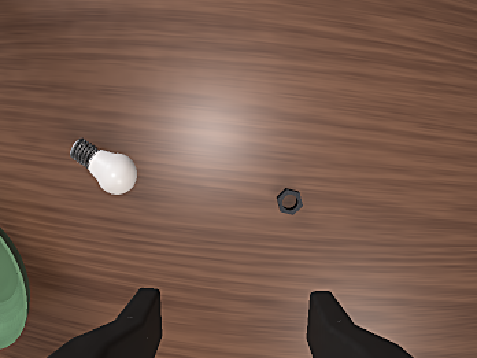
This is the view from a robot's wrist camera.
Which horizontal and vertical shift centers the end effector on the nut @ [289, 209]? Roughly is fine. right 0.04 meters / up 0.02 meters
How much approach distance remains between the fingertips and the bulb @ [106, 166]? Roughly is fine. 0.10 meters
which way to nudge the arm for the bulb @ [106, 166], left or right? left
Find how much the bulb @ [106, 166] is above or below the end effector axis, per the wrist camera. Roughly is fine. up 0.05 meters
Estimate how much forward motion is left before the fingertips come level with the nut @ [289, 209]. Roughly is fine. 0.12 meters
